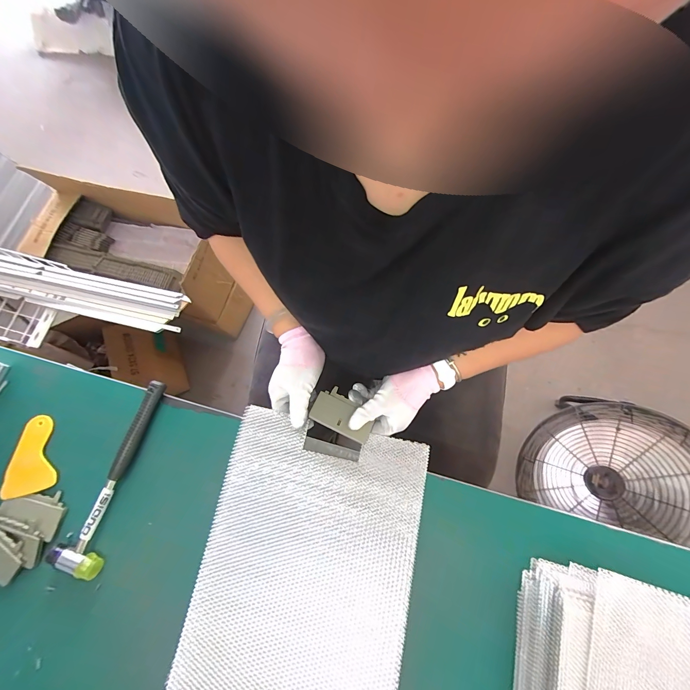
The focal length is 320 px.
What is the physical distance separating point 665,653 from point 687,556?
159mm

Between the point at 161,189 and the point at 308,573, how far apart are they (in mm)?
1772

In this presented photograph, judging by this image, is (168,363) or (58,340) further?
(168,363)

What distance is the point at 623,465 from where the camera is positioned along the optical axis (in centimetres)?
79.8

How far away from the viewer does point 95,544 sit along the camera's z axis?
1.315 ft

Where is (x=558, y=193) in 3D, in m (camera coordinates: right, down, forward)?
(0.134, -0.095, 0.201)

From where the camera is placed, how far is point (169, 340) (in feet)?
3.875

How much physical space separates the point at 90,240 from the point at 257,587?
1.072 meters

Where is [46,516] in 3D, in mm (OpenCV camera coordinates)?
(-385, 221, 411)

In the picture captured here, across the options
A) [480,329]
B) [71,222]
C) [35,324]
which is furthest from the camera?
[71,222]

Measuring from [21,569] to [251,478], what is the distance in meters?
0.297

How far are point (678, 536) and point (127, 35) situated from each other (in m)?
1.167

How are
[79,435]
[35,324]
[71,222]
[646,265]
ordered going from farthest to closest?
[71,222], [35,324], [79,435], [646,265]

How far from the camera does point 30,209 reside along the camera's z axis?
1.223m

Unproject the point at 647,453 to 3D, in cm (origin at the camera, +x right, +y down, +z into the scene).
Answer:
(72.7, 26.1, 76.7)

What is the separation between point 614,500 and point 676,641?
0.584 m

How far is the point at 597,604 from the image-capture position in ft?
1.030

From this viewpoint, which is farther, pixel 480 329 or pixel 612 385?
pixel 612 385

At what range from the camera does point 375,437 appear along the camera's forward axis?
0.431 m

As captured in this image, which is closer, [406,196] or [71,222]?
[406,196]

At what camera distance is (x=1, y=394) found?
0.460 meters

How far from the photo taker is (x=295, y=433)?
43.2 centimetres

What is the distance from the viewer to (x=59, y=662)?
37.2 cm
